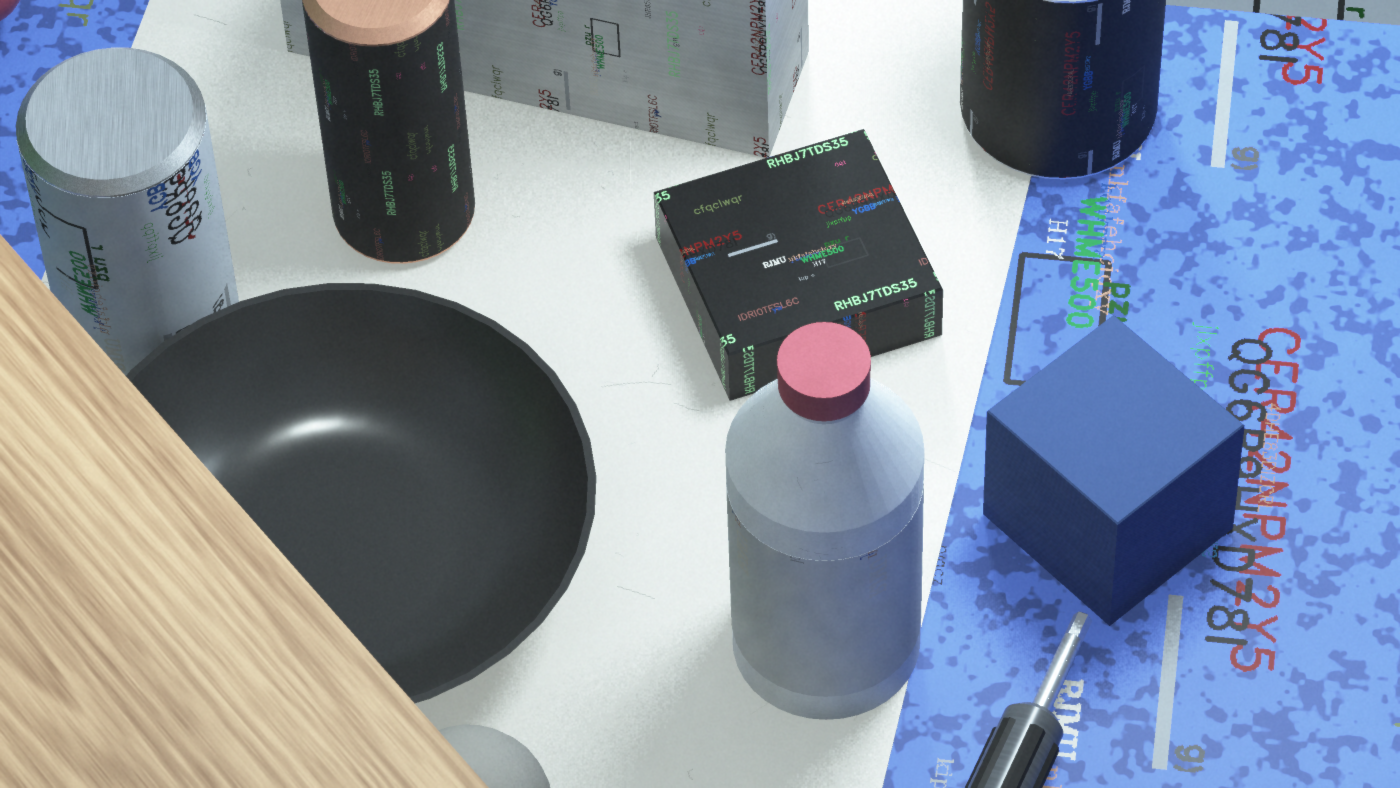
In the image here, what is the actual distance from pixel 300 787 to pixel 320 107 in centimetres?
51.4

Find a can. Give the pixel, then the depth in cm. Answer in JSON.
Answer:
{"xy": [126, 198], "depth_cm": 167.1}

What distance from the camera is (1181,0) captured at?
274.3 cm

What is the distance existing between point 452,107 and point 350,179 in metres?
0.049

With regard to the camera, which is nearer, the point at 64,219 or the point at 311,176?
the point at 64,219

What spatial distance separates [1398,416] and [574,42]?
1.087 ft

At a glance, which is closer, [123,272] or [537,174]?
[123,272]

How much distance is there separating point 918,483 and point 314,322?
264 millimetres

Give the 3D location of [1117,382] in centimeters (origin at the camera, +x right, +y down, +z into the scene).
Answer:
(14.4, -0.4, 168.0)

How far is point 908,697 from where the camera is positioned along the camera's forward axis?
1.684m

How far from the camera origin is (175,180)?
1678mm

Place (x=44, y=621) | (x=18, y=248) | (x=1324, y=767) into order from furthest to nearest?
(x=18, y=248) > (x=1324, y=767) > (x=44, y=621)

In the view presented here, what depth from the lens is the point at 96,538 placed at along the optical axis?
131.9 cm

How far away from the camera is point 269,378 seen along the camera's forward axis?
1.748m

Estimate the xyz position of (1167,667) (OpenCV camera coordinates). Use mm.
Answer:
(162, 95, 1688)

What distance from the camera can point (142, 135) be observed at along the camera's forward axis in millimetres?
1679

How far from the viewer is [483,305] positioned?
1.785m

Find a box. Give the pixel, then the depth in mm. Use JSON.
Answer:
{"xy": [796, 257], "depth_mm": 1758}

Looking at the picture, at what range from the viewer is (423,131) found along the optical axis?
5.690 feet
